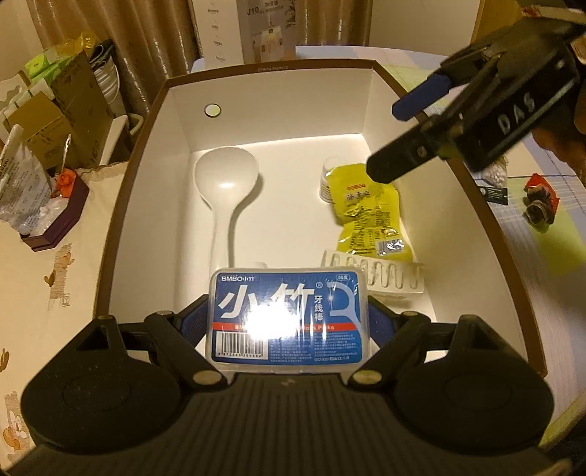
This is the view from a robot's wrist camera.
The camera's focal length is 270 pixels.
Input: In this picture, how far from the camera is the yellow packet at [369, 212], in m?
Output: The camera is separated from the yellow packet at [369, 212] by 0.256 meters.
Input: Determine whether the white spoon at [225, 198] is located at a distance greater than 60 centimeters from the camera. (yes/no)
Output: no
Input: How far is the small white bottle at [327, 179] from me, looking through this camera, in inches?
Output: In camera coordinates, the small white bottle at [327, 179] has a depth of 10.4 inches.
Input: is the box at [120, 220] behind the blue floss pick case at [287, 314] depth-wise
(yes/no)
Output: yes
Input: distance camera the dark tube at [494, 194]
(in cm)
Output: From the viewpoint of this photo, the dark tube at [494, 194] is 29.7 centimeters away.
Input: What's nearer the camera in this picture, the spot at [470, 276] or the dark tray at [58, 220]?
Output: The spot at [470, 276] and the dark tray at [58, 220] differ in depth, and the closer of them is the spot at [470, 276].
